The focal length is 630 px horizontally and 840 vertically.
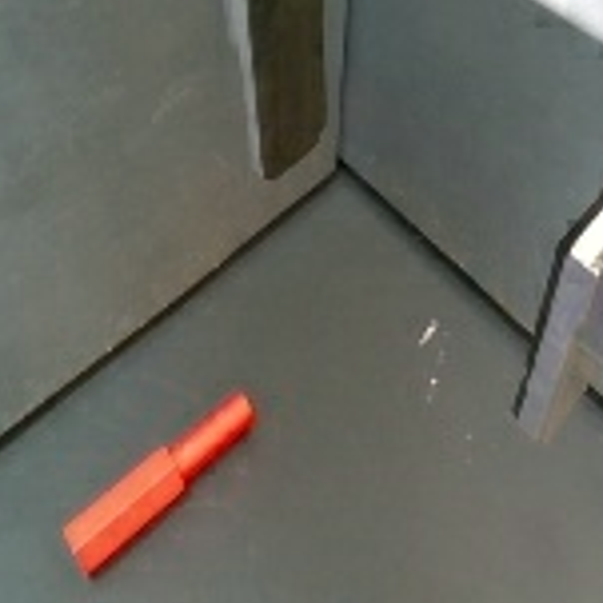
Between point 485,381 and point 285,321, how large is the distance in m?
0.121

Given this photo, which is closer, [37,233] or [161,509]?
[161,509]

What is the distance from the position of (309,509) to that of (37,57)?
0.231 meters

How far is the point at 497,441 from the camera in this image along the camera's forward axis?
1.078 feet

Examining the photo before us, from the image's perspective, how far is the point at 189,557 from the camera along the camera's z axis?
30.7cm

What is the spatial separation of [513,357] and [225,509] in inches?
6.92

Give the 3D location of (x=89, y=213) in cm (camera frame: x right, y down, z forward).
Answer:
(-11.7, -3.6, 36.7)

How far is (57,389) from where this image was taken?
0.357m

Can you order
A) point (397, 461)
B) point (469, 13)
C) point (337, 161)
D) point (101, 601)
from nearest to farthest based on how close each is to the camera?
point (101, 601)
point (397, 461)
point (469, 13)
point (337, 161)

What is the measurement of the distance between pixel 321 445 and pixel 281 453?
0.022 meters

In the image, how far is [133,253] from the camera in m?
0.378

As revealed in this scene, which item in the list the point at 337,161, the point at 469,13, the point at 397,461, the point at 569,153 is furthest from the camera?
the point at 337,161

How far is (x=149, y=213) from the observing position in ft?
1.255

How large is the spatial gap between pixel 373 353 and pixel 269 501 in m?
0.092

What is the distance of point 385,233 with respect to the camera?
41.6 cm

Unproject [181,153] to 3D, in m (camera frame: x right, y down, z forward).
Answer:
(-0.071, -0.066, 0.392)

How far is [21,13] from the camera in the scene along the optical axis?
0.355 meters

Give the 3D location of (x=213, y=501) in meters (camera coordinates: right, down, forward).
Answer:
(-0.045, 0.078, 0.323)

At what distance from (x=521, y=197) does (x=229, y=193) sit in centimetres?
17.9

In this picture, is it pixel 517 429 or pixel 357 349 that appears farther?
pixel 357 349

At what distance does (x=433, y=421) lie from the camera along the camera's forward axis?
13.31 inches

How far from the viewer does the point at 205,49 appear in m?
0.398
